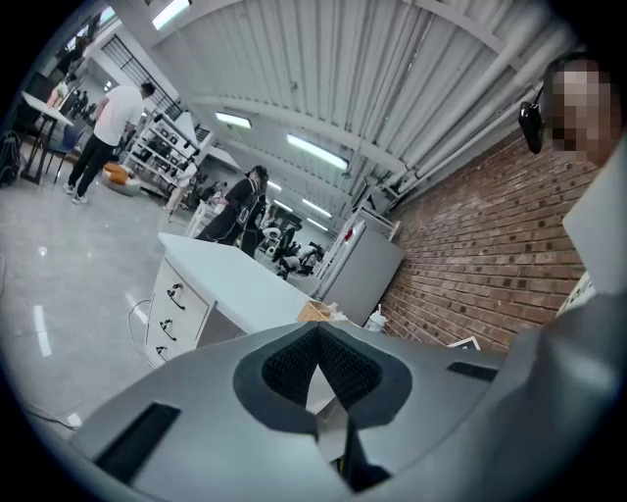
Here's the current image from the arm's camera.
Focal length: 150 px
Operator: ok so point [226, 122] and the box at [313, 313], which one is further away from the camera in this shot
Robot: Point [226, 122]
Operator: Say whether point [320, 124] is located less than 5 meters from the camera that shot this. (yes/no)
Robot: Yes
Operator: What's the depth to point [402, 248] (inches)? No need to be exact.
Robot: About 65 inches
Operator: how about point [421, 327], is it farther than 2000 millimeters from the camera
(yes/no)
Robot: No
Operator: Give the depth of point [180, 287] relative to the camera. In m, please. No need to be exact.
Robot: About 0.44 meters
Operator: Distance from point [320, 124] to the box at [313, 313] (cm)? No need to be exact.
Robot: About 274 centimeters
